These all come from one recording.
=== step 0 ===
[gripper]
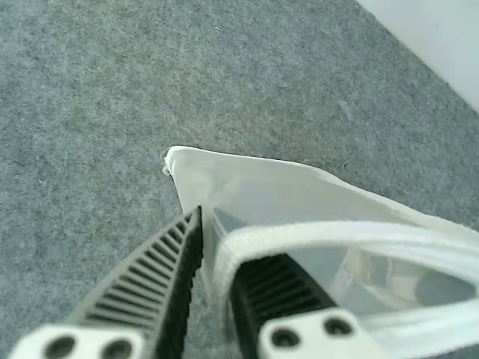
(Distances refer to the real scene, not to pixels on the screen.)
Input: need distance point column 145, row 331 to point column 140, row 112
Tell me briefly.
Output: Somewhere around 24.5 centimeters.
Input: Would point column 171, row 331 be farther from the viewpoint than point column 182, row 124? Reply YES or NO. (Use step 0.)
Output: NO
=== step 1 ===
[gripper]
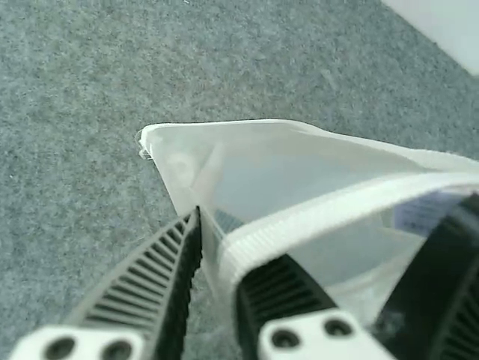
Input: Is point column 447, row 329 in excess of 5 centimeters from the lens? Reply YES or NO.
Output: YES
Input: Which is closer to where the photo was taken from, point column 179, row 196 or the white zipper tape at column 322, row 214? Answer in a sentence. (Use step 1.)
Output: Pretty sure it's the white zipper tape at column 322, row 214.
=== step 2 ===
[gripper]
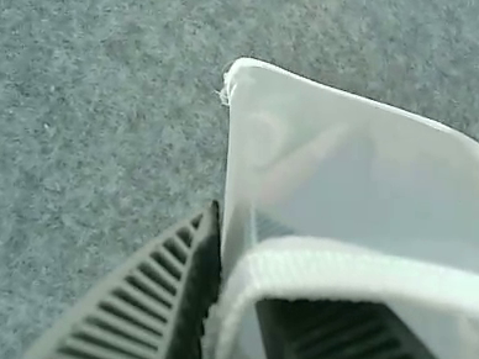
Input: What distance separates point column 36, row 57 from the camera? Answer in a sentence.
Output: I'd say 26.5 centimeters.
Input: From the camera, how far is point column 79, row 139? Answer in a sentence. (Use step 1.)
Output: That's 26.7 centimeters.
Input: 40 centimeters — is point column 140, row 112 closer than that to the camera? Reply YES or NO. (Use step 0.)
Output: YES
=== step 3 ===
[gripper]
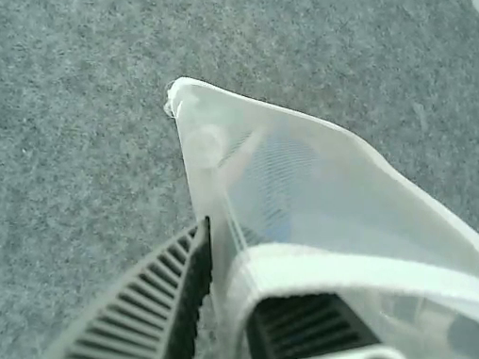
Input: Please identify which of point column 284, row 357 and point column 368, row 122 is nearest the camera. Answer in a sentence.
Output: The nearer one is point column 284, row 357.
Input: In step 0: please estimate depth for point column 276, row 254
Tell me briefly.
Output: Close to 10.9 centimeters.
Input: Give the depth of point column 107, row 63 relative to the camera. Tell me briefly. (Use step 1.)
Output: Roughly 28.7 centimeters from the viewpoint.
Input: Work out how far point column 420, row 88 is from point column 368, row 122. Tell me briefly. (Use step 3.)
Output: roughly 6.5 centimeters
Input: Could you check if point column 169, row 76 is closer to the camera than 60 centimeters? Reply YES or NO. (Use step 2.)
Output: YES
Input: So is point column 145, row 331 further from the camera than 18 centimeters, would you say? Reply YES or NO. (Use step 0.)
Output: NO
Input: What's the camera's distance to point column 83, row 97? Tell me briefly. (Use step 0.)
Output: Close to 28.4 centimeters.
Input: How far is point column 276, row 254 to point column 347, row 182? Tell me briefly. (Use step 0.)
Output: Looks like 26.6 centimeters.
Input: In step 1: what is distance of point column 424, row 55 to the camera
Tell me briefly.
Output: About 40.3 centimeters.
